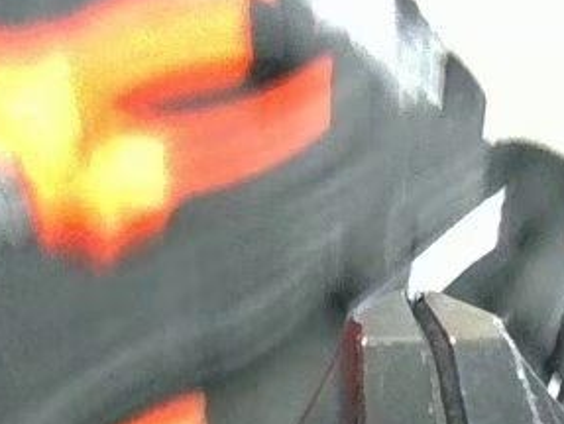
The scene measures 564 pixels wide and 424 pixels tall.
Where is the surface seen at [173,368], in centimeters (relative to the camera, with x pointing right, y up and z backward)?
(-1.8, -2.7, -13.2)

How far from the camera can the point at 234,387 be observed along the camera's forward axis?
136mm

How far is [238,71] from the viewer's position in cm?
20.1

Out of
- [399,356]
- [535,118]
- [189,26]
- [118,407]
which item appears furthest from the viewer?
[535,118]

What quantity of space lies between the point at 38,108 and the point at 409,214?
0.086 m

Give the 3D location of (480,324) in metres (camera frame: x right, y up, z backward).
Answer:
(0.021, -0.012, -0.079)

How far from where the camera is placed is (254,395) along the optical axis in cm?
13.7

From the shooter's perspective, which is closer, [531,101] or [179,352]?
[179,352]

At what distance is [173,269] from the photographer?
0.143 meters

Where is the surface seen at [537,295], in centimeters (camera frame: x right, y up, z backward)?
(6.5, -2.1, -19.3)

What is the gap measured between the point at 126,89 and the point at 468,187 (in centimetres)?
9.2

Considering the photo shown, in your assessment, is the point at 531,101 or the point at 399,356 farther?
the point at 531,101

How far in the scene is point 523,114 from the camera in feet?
1.037

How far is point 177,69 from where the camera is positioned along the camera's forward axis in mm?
185

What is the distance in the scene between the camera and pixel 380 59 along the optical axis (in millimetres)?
221

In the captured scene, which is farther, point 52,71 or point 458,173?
point 458,173

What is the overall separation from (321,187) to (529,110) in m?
0.181

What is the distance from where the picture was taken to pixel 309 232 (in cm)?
16.4

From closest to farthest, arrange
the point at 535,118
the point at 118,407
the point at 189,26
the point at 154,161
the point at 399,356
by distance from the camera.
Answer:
1. the point at 399,356
2. the point at 118,407
3. the point at 154,161
4. the point at 189,26
5. the point at 535,118

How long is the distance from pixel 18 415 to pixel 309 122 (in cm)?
9.7

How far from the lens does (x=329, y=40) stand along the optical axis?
0.712ft

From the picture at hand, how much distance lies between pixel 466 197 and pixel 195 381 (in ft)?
0.333

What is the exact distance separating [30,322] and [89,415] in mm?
18
